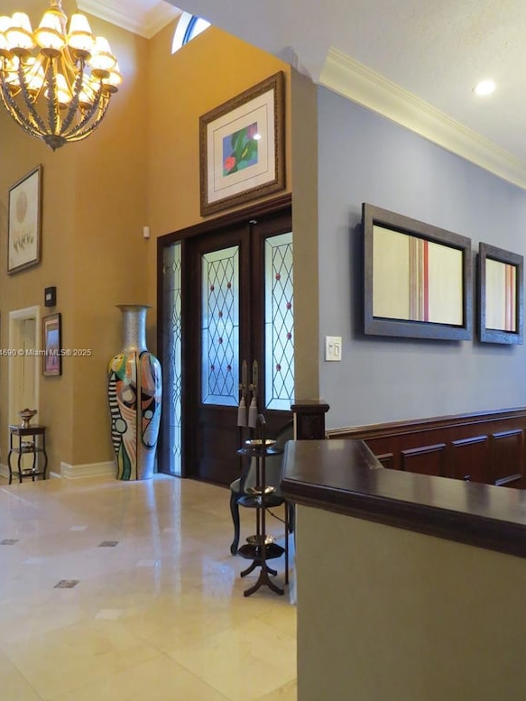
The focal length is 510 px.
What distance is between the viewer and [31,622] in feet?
7.03

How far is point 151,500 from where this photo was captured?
4.22 metres

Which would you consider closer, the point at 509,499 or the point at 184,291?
the point at 509,499

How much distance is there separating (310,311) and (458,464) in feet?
5.02

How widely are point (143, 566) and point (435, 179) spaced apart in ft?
9.33

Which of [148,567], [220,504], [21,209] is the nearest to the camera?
[148,567]

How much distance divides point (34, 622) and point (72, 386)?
3194 millimetres

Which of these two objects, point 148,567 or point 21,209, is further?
point 21,209

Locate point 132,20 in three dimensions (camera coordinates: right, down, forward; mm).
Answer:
(-1384, -3493, 5397)

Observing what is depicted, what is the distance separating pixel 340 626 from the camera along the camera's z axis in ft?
2.83

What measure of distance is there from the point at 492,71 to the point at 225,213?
8.11 feet

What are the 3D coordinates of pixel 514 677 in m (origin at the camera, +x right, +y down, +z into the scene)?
(0.33, 0.43, 0.67)

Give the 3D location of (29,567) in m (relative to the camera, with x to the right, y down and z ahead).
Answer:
(-1.27, 1.18, 2.76)

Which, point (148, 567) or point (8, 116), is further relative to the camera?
point (8, 116)

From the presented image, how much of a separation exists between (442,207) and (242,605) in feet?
8.33

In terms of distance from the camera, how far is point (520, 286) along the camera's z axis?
384cm

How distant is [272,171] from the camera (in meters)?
4.13

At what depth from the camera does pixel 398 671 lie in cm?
79

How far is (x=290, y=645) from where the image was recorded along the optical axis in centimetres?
197

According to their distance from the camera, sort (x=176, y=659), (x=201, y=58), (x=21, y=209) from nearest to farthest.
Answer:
(x=176, y=659) < (x=201, y=58) < (x=21, y=209)

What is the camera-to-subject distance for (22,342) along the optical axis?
690 cm

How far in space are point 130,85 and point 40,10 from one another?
1311 millimetres

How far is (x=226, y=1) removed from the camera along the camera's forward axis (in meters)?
1.95
